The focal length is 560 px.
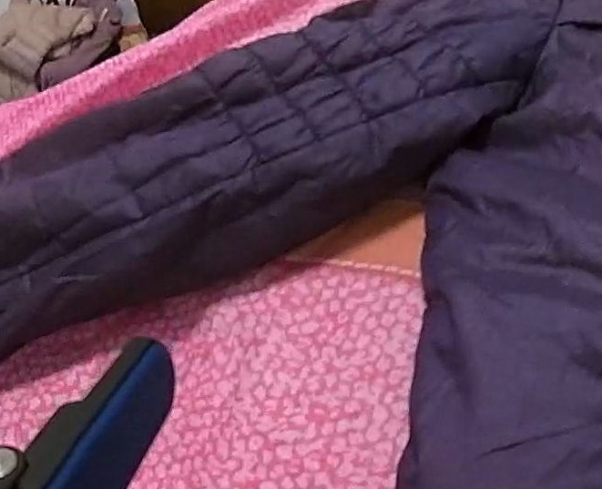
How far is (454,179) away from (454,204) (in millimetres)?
10

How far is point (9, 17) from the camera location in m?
1.307

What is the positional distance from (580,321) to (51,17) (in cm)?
155.6

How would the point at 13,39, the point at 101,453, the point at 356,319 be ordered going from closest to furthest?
the point at 101,453 < the point at 356,319 < the point at 13,39

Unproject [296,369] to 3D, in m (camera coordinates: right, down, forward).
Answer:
(-0.002, 0.043, 0.190)

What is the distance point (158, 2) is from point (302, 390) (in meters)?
1.559

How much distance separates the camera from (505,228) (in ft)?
0.563

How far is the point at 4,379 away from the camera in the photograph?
20.8 cm

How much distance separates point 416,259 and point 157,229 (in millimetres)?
95

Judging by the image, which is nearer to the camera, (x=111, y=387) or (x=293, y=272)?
(x=111, y=387)

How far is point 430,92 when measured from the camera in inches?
7.98

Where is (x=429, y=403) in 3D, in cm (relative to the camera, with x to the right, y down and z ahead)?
(3.4, 4.5, 14.8)

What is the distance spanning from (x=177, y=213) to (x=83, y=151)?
0.217 feet

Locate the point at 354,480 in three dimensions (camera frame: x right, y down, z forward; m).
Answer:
(0.014, 0.074, 0.163)

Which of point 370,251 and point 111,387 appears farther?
point 370,251

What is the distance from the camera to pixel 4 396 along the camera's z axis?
0.203 metres

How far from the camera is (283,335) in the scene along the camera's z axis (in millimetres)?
199

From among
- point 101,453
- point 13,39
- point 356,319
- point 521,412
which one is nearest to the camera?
point 101,453

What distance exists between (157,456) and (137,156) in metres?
0.113

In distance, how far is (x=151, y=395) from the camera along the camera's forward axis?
0.109 m

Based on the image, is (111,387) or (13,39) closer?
(111,387)

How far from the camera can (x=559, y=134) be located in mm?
184

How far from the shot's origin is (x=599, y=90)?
181 mm
